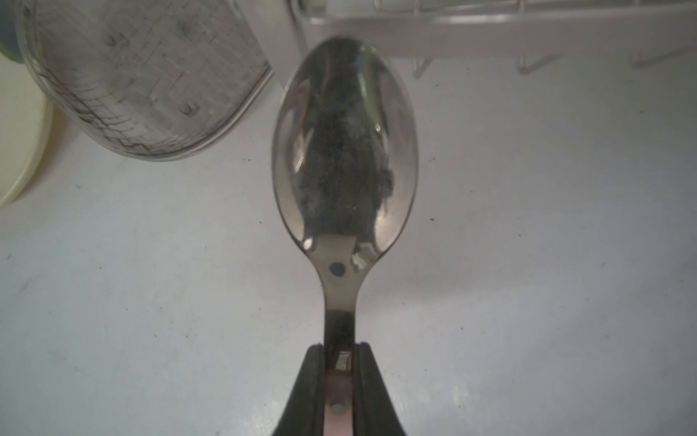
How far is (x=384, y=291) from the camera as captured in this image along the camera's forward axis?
0.429 ft

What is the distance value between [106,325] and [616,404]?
0.914 feet

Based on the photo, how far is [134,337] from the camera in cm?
14.4

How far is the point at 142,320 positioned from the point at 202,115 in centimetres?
11.8

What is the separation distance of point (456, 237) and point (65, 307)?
0.765 feet

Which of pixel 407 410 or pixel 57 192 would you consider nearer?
pixel 407 410

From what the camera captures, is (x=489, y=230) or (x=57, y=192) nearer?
(x=489, y=230)

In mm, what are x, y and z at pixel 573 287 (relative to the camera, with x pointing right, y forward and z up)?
(117, 123, -33)

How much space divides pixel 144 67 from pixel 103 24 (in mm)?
37

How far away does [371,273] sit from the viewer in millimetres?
132

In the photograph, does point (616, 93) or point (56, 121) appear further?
point (56, 121)

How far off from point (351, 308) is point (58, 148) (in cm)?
20.4

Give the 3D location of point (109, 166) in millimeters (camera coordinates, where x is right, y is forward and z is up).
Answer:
(-142, 148, 29)

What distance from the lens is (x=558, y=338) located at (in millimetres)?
123

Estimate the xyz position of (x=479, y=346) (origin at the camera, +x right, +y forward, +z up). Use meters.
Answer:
(0.071, 0.126, -0.061)

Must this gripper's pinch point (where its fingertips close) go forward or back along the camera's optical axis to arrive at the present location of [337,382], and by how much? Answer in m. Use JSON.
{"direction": "back", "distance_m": 0.017}

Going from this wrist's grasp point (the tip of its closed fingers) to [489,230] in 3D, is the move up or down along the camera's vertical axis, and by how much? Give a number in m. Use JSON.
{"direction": "up", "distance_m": 0.045}

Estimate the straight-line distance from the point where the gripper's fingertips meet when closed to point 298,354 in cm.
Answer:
5.0

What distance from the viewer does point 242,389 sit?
0.449 feet

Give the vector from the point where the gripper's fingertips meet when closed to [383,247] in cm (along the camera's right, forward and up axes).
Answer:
(1.3, -1.2, 4.1)

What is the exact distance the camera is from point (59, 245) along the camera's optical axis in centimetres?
15.0

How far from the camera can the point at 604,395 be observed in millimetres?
120

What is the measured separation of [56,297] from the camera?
0.490 feet

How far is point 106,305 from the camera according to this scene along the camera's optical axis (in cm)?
14.6

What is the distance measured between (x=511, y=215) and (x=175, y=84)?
19.8 cm
